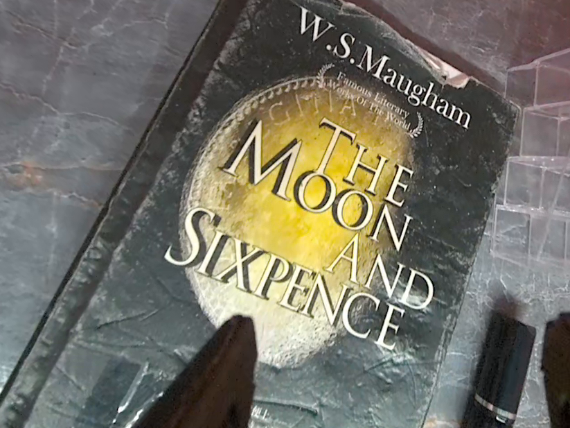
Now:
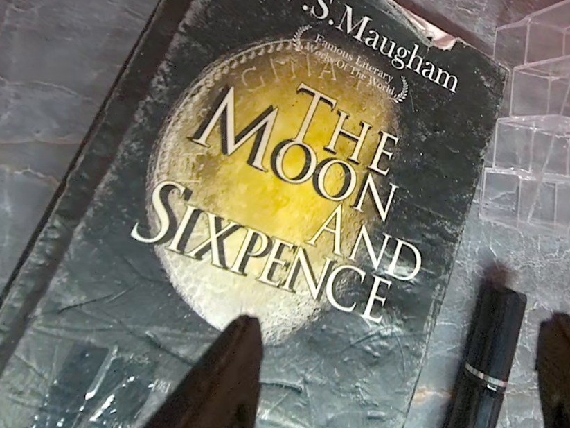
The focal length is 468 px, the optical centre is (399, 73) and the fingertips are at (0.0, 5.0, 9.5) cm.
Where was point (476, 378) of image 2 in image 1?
[486, 409]
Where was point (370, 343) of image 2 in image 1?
[383, 369]
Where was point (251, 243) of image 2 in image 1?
[273, 269]
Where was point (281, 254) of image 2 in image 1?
[301, 280]
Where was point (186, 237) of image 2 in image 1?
[214, 261]
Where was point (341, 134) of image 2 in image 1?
[359, 166]
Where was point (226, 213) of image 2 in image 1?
[251, 239]
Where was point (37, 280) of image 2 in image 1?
[79, 297]
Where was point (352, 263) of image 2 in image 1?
[367, 291]
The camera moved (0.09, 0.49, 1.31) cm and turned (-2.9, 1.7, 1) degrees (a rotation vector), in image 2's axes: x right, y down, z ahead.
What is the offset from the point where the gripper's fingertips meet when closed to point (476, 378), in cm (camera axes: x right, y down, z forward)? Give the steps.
In image 1: (486, 409)
Lens distortion: small
Without the rotation = (486, 409) rotated by (2.9, -1.7, -1) degrees = (474, 371)
Disparity in y = 371 - 378 = -7 px, too small to triangulate
Estimated depth: about 21.4 cm
Right of the camera: about 3.5 cm
Down from the camera: about 13.1 cm
Offset = (right, down, depth) - fingertips = (3.5, 13.1, 21.4) - (0.0, 5.0, 9.5) = (3.5, 8.1, 11.9) cm
Between the fingers? no
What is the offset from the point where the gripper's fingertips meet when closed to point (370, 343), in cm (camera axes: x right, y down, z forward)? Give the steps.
In image 1: (383, 369)
Lens distortion: small
Without the rotation = (383, 369) rotated by (2.9, -1.7, -1) degrees = (375, 338)
Disparity in x = 375 - 370 = 5 px, too small to triangulate
Estimated depth: about 18.8 cm
Right of the camera: about -1.2 cm
Down from the camera: about 10.2 cm
Offset = (right, down, depth) - fingertips = (-1.2, 10.2, 18.8) - (0.0, 5.0, 9.5) = (-1.2, 5.2, 9.3) cm
Between the fingers? no
